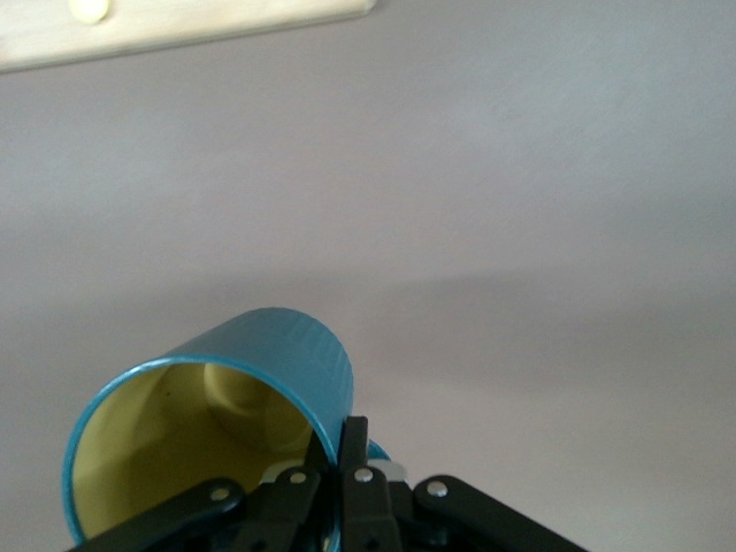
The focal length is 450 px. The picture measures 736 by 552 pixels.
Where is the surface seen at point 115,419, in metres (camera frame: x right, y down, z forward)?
(-0.091, 0.050, 0.157)

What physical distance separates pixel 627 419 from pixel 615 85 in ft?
0.765

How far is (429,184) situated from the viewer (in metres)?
0.304

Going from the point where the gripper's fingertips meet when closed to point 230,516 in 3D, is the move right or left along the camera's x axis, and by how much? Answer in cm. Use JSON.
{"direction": "left", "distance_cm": 2.3}

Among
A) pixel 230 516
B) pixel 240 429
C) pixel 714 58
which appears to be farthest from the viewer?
pixel 714 58

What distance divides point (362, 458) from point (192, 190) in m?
0.249

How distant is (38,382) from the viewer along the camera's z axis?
0.335 metres

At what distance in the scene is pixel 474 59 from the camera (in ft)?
0.950

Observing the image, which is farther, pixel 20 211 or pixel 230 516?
pixel 20 211

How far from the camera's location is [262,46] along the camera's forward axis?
295mm

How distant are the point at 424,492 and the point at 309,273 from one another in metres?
0.225

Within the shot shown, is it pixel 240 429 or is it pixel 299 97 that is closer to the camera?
pixel 240 429

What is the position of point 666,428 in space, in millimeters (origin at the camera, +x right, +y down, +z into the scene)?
(216, 110, 322)

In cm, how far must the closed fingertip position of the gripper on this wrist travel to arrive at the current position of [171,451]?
7.8

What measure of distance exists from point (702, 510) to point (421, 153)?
0.337 meters

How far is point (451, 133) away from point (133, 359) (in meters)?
0.280

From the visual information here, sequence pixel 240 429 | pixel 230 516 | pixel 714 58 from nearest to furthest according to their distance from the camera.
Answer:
pixel 230 516, pixel 240 429, pixel 714 58

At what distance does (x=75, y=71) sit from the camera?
29.7cm

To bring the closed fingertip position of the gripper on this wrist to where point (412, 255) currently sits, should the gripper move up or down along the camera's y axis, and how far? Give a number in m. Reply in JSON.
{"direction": "up", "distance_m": 0.075}

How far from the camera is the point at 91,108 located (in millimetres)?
300

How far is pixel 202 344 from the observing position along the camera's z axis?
0.146 metres

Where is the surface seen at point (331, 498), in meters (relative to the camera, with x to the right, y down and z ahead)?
(-0.011, 0.064, 0.128)

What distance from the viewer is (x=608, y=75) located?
286 mm

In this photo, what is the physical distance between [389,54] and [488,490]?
319mm

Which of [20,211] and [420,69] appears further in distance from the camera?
[20,211]

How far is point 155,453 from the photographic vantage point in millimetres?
178

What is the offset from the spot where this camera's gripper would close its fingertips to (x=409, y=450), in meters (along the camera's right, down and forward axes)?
(0.040, 0.071, 0.173)
